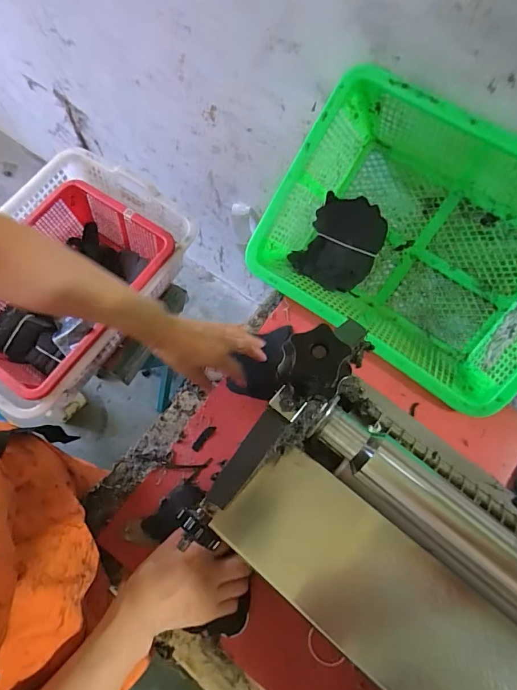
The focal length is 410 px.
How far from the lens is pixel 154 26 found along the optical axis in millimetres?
718

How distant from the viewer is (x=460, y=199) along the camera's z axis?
59.8 cm

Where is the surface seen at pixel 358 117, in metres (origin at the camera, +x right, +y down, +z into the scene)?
(0.134, -0.308, 0.572)

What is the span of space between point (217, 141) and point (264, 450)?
0.752 meters

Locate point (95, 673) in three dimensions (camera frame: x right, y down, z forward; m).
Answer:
(-0.136, 0.273, 0.330)

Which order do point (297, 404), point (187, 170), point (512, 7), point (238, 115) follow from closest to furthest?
point (297, 404) → point (512, 7) → point (238, 115) → point (187, 170)

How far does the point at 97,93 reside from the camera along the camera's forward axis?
0.993 meters

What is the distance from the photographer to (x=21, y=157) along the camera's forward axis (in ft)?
5.229

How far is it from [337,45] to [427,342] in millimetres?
419

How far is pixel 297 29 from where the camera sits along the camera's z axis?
22.00 inches

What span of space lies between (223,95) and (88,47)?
0.376 metres

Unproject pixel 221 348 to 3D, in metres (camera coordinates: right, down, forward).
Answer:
(-0.047, 0.004, 0.503)

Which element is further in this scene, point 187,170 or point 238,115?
point 187,170

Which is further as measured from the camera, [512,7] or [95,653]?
[512,7]

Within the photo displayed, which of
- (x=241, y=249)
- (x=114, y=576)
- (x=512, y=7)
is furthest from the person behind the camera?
(x=241, y=249)

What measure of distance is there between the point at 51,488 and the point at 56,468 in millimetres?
41

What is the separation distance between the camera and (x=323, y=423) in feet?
1.098

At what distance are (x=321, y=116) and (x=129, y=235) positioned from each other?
484 millimetres

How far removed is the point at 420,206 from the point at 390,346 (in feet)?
0.730

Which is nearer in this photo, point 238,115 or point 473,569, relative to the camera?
point 473,569

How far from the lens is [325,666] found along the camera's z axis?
1.492ft

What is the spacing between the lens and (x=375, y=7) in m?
0.481

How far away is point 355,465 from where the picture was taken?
1.090ft
